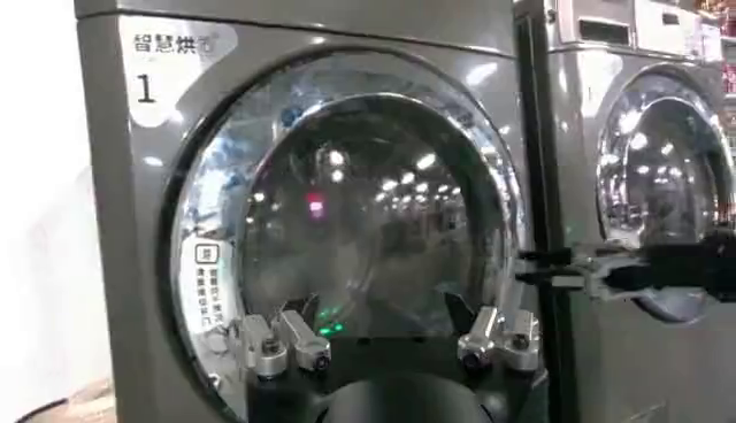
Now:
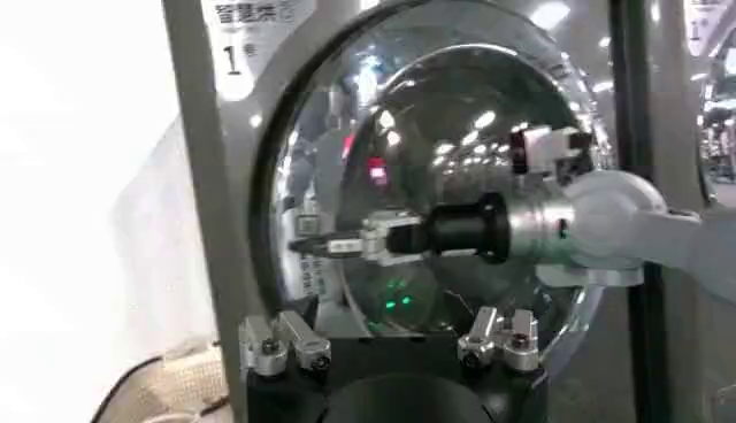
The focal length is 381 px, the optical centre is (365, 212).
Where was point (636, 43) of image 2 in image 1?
[544, 100]
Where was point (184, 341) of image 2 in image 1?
[95, 383]
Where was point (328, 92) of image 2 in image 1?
[242, 126]
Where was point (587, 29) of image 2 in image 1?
[500, 84]
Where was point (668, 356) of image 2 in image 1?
[578, 391]
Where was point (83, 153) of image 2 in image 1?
out of view
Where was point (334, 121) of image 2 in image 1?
[245, 154]
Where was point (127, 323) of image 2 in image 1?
[28, 362]
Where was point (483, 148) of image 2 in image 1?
[396, 186]
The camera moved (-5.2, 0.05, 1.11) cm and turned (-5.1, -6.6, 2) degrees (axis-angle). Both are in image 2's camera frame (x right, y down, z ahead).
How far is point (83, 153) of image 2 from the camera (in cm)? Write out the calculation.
Match in image 1: out of view, so can't triangulate
Estimated depth ≈ 112.1 cm
